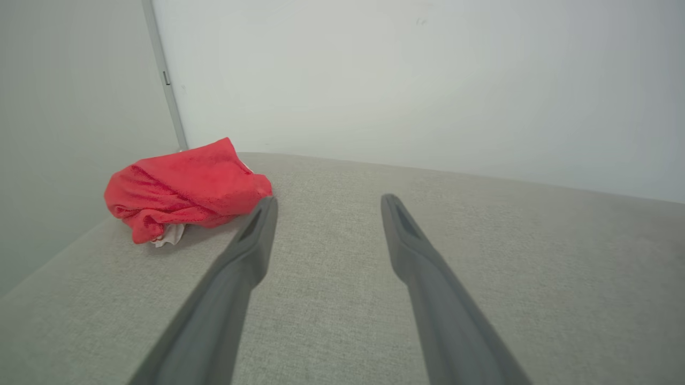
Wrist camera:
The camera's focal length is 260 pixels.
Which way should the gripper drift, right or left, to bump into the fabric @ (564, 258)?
Right
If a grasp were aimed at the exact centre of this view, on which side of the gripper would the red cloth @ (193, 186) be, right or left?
Left
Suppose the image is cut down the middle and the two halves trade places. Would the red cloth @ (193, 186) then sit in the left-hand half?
No
